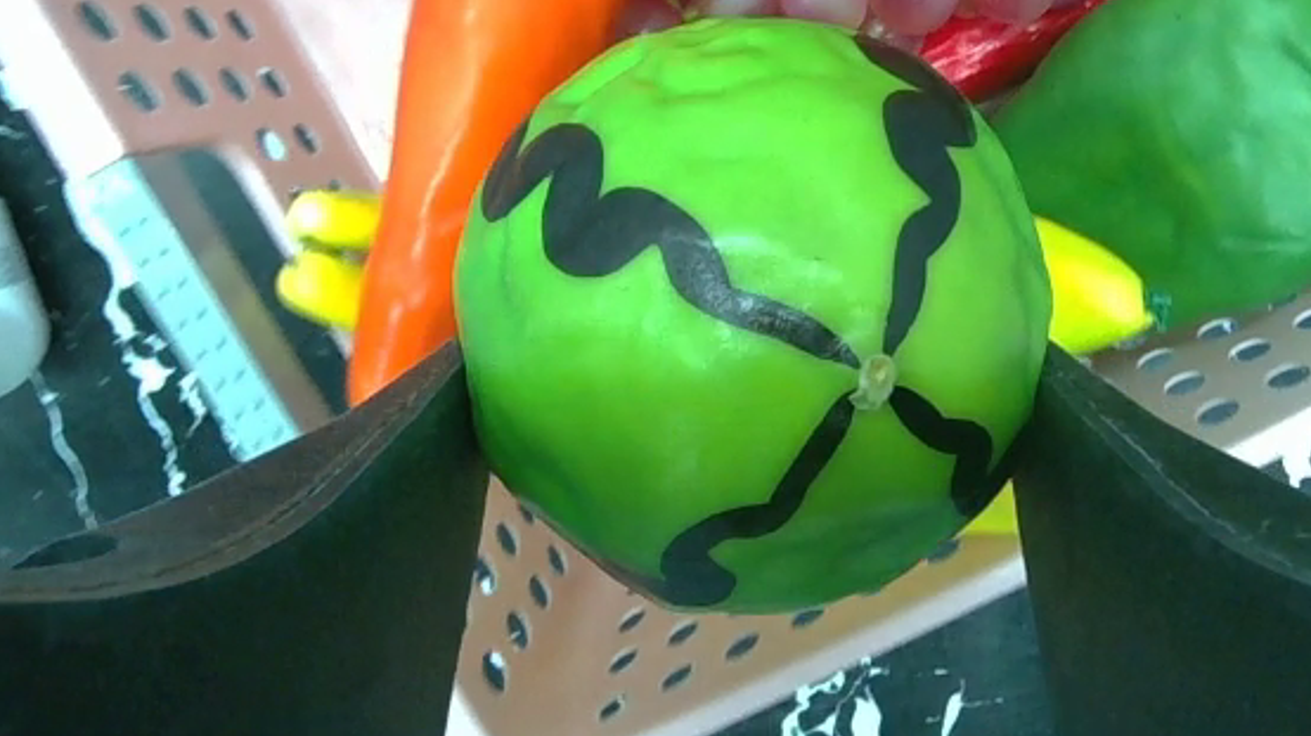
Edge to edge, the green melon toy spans 2.5 in.
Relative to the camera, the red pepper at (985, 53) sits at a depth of 8.4 in.
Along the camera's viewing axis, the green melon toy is 3.8 in out.
